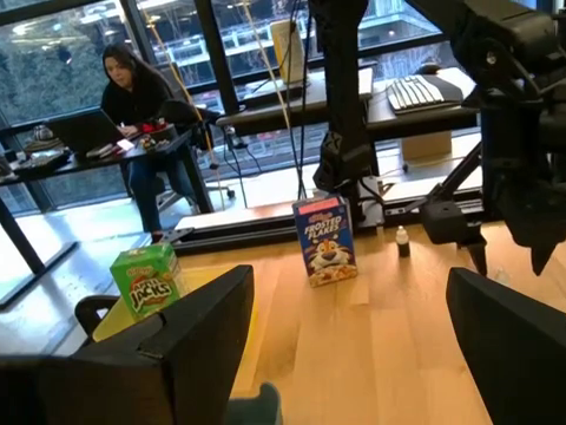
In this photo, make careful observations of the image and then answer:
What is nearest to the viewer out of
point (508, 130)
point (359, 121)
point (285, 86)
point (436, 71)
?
point (508, 130)

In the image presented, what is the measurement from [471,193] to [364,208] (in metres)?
0.191

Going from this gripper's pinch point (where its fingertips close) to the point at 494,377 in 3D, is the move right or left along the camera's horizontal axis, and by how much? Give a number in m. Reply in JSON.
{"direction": "right", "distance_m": 0.027}

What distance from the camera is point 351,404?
38.2 centimetres

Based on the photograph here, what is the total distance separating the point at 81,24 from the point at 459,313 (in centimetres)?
397.3

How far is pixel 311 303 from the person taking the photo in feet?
1.764

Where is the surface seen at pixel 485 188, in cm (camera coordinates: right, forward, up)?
(21.7, 39.1, 2.6)

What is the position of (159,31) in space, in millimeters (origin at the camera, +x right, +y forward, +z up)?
(-1008, 3232, 1493)

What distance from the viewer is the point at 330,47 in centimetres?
51.5

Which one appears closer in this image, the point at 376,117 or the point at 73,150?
the point at 376,117

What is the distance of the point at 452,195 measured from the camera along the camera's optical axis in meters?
0.637

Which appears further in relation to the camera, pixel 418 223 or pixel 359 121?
pixel 418 223

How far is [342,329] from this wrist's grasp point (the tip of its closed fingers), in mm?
395

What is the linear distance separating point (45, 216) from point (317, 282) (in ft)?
13.853

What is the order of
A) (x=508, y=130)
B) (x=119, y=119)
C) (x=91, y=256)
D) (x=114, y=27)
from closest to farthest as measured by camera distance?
(x=508, y=130), (x=119, y=119), (x=91, y=256), (x=114, y=27)

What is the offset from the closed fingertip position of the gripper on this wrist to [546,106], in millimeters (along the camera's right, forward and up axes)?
(211, 206, 113)

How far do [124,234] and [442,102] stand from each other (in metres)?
2.820

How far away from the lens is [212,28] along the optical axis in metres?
1.073

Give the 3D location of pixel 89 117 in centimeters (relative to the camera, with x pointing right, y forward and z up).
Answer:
(-105.7, 217.6, 52.0)

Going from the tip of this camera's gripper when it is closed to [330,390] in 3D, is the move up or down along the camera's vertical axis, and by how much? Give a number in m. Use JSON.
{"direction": "down", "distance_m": 0.170}

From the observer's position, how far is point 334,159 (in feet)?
1.980

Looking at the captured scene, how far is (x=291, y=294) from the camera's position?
56.8 cm

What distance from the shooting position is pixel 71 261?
9.842ft

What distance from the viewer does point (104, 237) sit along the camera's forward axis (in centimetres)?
325.8

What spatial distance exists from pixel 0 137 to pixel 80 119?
7.273 feet

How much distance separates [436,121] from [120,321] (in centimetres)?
88.1
